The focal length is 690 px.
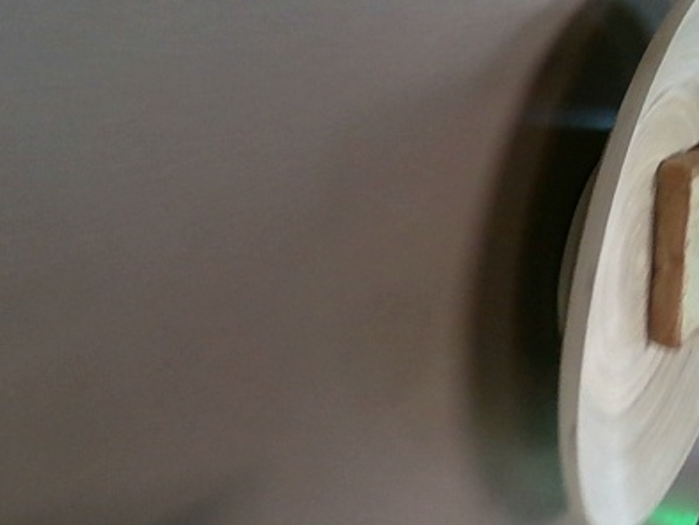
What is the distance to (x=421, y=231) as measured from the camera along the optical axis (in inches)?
9.52

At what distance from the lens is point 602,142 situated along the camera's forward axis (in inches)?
13.62

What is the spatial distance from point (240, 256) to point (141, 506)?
0.225ft

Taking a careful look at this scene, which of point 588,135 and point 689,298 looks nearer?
point 588,135

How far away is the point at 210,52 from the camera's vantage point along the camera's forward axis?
165mm

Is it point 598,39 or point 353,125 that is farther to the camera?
point 598,39

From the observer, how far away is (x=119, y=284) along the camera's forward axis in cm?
15.7

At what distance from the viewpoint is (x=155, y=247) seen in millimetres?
162

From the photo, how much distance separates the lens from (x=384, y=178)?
0.221m

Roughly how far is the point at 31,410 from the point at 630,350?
12.98 inches

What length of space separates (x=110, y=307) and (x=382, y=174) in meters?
0.098

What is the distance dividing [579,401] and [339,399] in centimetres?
10.4

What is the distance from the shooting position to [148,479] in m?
0.171

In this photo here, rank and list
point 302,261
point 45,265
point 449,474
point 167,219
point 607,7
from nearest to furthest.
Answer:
point 45,265 < point 167,219 < point 302,261 < point 449,474 < point 607,7

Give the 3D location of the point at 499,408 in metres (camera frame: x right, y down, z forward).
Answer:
(0.070, 0.068, 0.315)

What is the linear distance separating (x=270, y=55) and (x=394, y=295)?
9.3 cm

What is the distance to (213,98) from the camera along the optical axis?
168 mm

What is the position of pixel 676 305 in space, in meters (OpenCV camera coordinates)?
(0.180, 0.024, 0.370)

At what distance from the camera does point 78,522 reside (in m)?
0.158

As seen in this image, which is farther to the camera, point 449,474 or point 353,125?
point 449,474

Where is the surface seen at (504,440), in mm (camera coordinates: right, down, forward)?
(75, 86, 324)

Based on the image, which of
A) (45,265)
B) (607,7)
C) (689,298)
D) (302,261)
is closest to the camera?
(45,265)

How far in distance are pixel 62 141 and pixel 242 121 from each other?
1.84 inches
